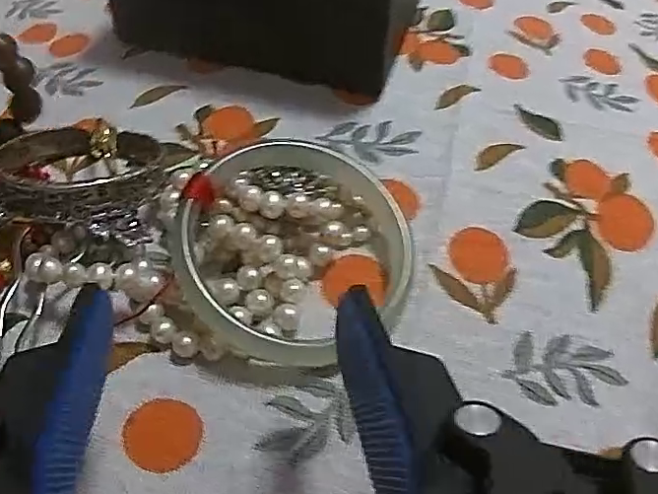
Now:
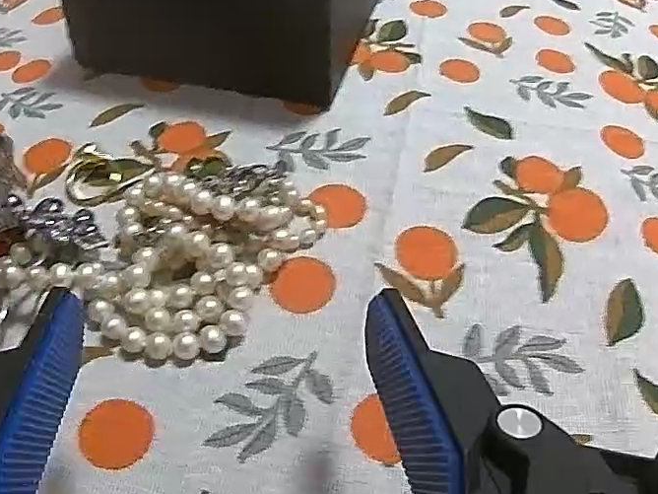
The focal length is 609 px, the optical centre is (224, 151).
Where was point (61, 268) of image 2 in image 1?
[101, 267]
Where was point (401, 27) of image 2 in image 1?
[449, 17]
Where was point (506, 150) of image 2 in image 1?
[556, 152]
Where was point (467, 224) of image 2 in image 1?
[518, 227]
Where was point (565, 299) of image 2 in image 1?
[613, 309]
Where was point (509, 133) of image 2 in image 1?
[558, 134]
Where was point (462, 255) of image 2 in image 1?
[513, 259]
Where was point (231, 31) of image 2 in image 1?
[284, 14]
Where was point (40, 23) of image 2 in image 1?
out of view
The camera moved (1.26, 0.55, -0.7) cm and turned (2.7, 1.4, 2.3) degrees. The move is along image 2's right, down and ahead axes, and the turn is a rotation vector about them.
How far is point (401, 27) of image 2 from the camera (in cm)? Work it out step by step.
Same point in image 1: (449, 17)
Lens distortion: too large to triangulate
Estimated depth ~ 29.7 cm
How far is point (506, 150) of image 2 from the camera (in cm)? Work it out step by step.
Same point in image 1: (556, 152)
Lens distortion: too large to triangulate
Estimated depth ~ 21.8 cm
